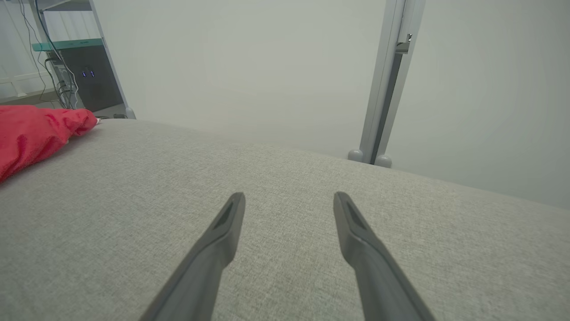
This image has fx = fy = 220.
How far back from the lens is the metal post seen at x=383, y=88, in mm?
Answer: 488
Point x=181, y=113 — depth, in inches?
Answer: 31.8
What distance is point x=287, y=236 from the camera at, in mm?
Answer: 153
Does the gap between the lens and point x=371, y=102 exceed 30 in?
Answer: No
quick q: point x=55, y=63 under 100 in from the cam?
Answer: Yes
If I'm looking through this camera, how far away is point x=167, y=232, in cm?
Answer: 15.4
